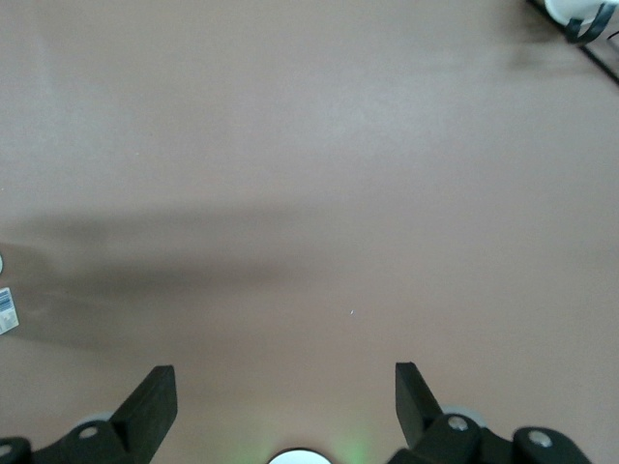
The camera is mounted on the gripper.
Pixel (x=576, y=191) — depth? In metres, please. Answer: ~0.603 m
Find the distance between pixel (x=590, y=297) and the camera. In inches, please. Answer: ~25.3 in
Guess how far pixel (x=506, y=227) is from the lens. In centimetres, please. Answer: ~61.7 cm
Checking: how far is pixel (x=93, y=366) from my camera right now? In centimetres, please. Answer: ~67.7 cm
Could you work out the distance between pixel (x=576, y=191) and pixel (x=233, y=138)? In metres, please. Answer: ~0.561 m
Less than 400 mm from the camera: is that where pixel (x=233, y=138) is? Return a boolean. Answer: false
